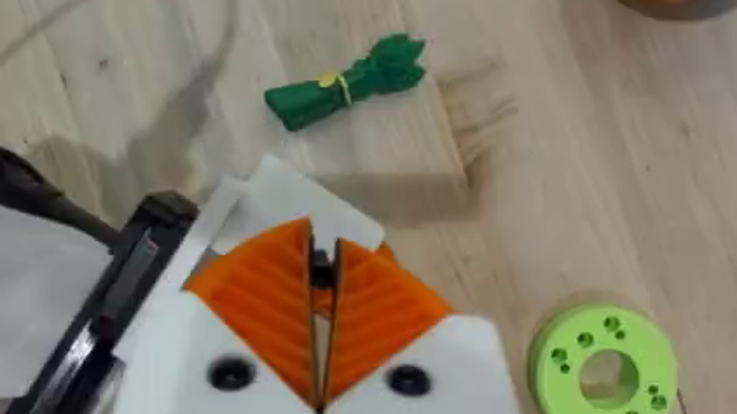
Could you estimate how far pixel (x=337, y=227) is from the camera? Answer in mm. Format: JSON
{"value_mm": 228}
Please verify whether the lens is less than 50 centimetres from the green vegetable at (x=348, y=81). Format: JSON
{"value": true}
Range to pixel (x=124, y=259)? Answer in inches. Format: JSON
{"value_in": 8.1}
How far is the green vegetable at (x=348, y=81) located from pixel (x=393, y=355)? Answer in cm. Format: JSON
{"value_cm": 26.7}
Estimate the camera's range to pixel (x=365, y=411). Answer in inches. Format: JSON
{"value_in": 4.9}
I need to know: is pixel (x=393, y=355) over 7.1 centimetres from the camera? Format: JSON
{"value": true}
